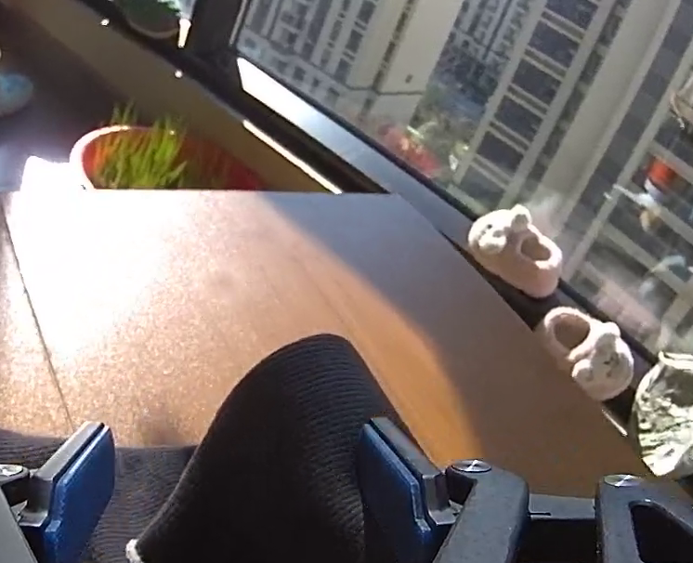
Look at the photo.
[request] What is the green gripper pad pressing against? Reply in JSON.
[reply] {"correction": "The gripper pads are blue, not green", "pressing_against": "dark ribbed fabric"}
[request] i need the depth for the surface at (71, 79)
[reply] 144 cm.
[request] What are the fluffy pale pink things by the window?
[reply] A pair of slippers
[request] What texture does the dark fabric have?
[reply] It has a fine ribbed texture.
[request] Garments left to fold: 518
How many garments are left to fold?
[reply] There are 518 garments left to fold.
